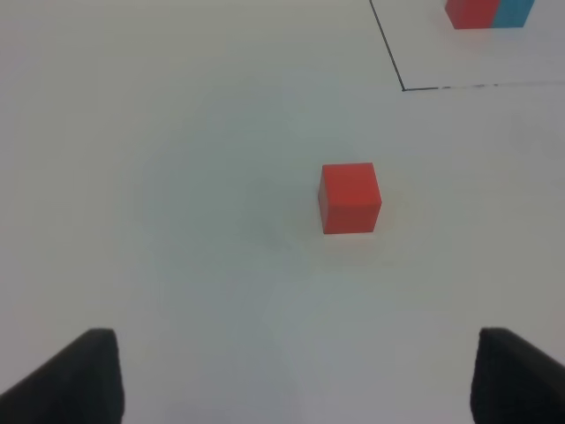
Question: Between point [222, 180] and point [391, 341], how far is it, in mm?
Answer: Around 192 mm.

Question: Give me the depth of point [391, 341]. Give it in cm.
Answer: Its depth is about 37.4 cm.

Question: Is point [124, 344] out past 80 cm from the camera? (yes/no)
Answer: no

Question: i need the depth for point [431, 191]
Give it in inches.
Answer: That's 17.9 in.

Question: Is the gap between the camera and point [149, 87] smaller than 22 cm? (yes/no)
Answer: no

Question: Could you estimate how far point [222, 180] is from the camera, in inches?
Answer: It's about 18.0 in away.

